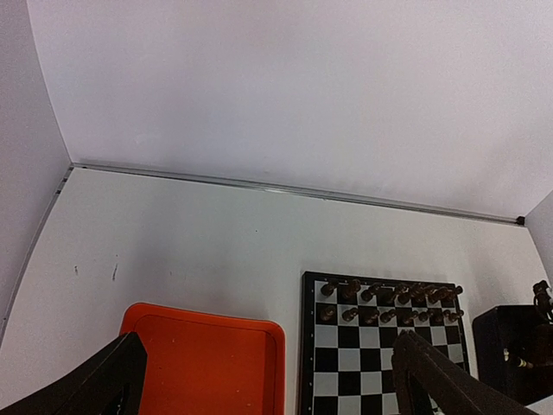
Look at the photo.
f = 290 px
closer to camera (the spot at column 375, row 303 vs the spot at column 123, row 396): the spot at column 123, row 396
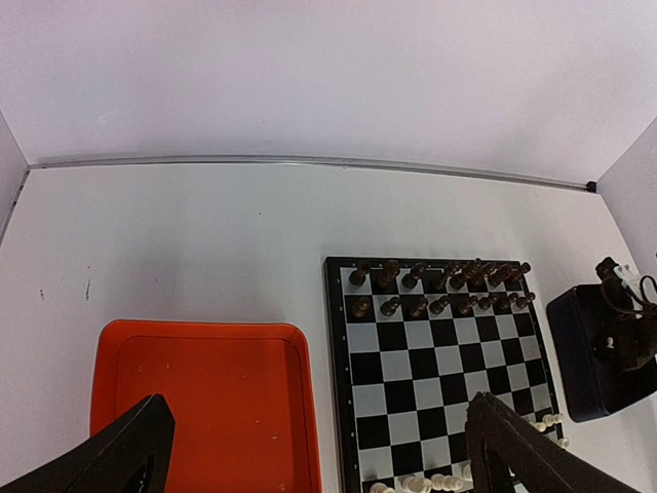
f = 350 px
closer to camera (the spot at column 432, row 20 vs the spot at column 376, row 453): the spot at column 376, row 453
